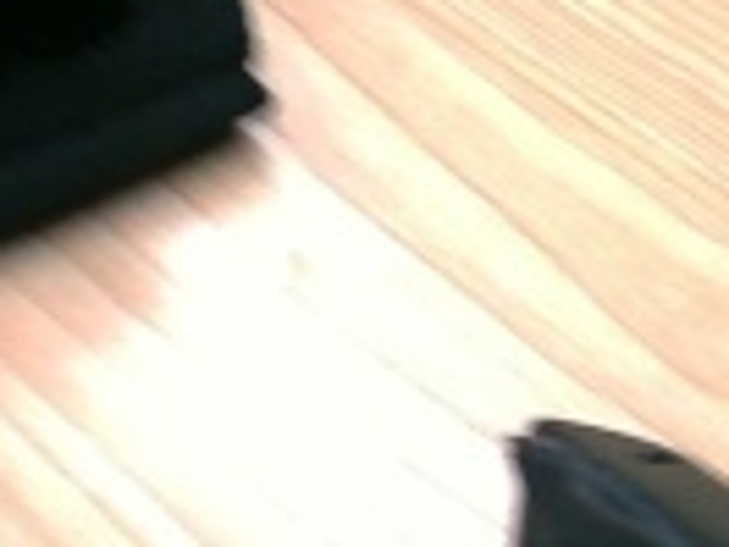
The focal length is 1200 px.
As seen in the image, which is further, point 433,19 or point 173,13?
point 433,19

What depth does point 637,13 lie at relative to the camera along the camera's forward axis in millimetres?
168

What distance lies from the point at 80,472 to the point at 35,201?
32 millimetres

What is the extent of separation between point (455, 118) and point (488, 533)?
0.175 feet

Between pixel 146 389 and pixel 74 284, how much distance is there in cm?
1.6

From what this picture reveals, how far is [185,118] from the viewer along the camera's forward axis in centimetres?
13.9

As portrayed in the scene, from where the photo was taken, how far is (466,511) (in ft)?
0.410

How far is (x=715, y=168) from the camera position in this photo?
6.11 inches

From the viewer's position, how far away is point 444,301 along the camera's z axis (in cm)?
13.9

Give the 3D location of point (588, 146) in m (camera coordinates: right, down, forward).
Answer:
(0.025, -0.014, 0.155)

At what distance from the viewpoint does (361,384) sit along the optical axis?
0.131m

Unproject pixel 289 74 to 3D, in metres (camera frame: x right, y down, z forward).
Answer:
(-0.010, -0.024, 0.154)

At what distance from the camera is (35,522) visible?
0.381ft

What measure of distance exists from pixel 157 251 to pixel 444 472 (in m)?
0.040

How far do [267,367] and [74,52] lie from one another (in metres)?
0.041

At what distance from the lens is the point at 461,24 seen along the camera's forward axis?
6.43 inches

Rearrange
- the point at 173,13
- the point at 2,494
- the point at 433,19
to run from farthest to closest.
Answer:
the point at 433,19, the point at 173,13, the point at 2,494

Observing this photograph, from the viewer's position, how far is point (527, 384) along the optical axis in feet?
0.442

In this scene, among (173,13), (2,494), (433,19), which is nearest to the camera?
(2,494)

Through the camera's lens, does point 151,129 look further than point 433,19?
No

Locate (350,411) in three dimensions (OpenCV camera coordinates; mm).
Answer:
(-2, 14, 129)

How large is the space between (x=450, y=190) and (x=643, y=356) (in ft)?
0.093
